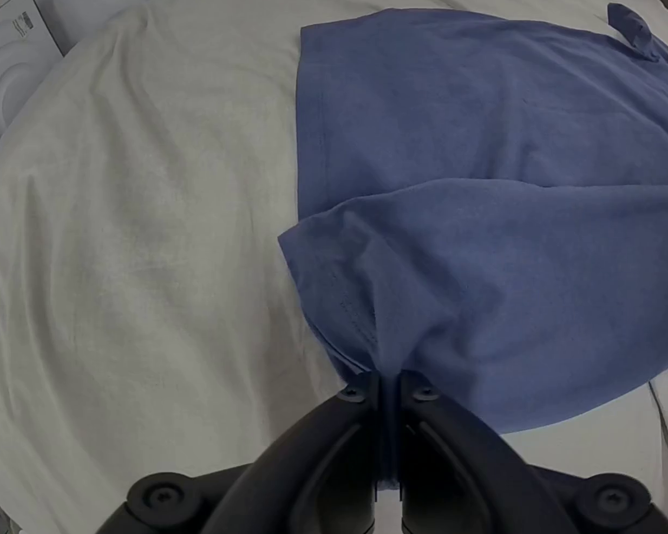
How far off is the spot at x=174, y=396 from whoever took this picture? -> Around 5.7 in.
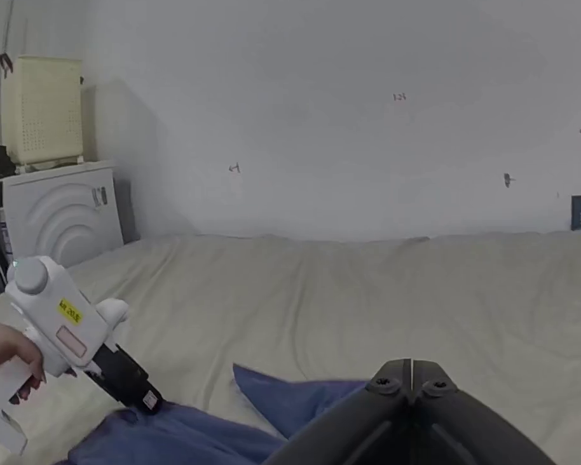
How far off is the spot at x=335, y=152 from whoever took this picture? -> Around 46.5 in.
